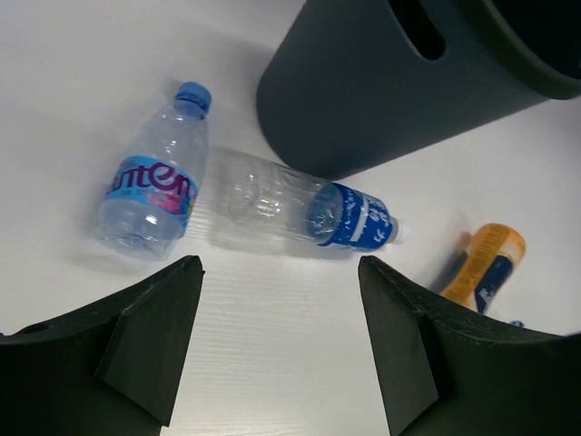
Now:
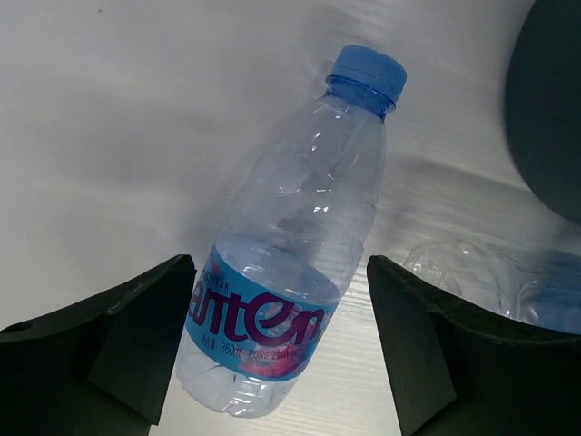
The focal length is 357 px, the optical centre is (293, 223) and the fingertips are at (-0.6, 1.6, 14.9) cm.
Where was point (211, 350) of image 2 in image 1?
[129, 195]
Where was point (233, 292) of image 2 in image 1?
[140, 165]
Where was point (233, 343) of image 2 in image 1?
[143, 189]
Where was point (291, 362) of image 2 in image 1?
[176, 206]
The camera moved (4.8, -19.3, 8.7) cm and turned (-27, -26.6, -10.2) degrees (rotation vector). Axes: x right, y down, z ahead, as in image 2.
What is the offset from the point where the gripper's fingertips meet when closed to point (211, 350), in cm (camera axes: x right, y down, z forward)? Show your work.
Same point in image 1: (129, 195)
Lens distortion: small
Corrected for the turn = (129, 195) rotated by (27, 26.6, 10.2) degrees = (319, -3)
Disparity in y = -3 - 350 = -353 px
Pixels from centre = -3 - 223 = -226 px
Depth = (focal length * move down - pixels from centre * move ahead) / disparity = (357 * (-19.3) - (-226) * 8.7) / (-353) = (-6890.1 - (-1966.2)) / (-353) = -4923.9 / (-353) = 13.9 cm
Right of the camera = (x - centre x) * depth / focal length = (211 - 293) * 13.9 / 357 = -3.2 cm
Down from the camera = (y - centre y) * depth / focal length = (350 - 223) * 13.9 / 357 = 4.9 cm
Offset = (right, down, depth) - fingertips = (-3.2, 4.9, 13.9) - (-0.6, 1.6, 14.9) = (-2.6, 3.3, -1.0) cm
Would the fingertips close on that exact spot? maybe
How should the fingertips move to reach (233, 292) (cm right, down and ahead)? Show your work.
Same point in image 1: (140, 165)
Lens distortion: small
Corrected for the turn = (140, 165) rotated by (27, 26.6, 10.2) degrees = (334, -43)
Disparity in y = -43 - 292 = -335 px
Pixels from centre = -43 - 223 = -266 px
Depth = (focal length * move down - pixels from centre * move ahead) / disparity = (357 * (-19.3) - (-266) * 8.7) / (-335) = (-6890.1 - (-2314.2)) / (-335) = -4575.9 / (-335) = 13.7 cm
Right of the camera = (x - centre x) * depth / focal length = (233 - 293) * 13.7 / 357 = -2.3 cm
Down from the camera = (y - centre y) * depth / focal length = (292 - 223) * 13.7 / 357 = 2.6 cm
Offset = (right, down, depth) - fingertips = (-2.3, 2.6, 13.7) - (-0.6, 1.6, 14.9) = (-1.7, 1.0, -1.2) cm
Would the fingertips close on that exact spot? yes
